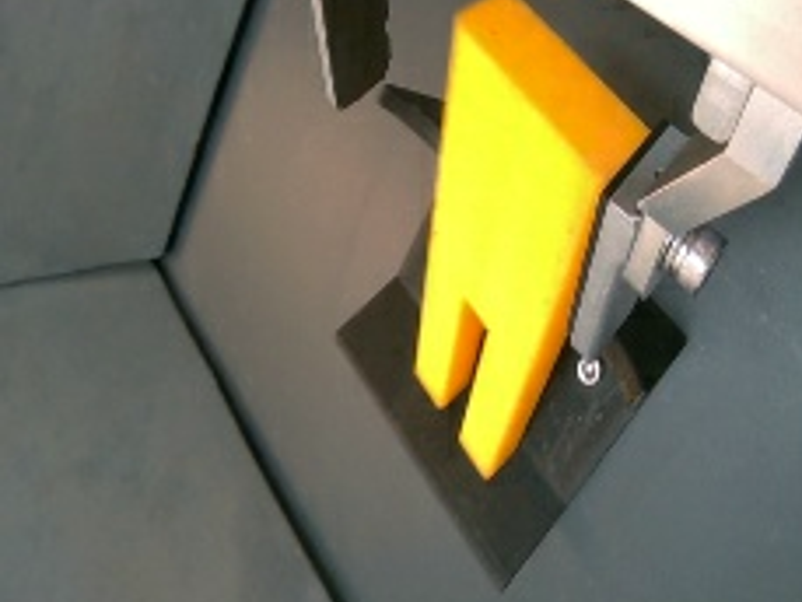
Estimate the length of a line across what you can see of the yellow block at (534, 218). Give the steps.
Real size ≈ 13.7 cm
Edges: (506, 459), (556, 35)
Size in the image = √((556 - 506)² + (459 - 35)²) = 427 px
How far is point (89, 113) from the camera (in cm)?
35.9
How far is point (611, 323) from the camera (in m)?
0.13
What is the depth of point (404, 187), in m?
0.29
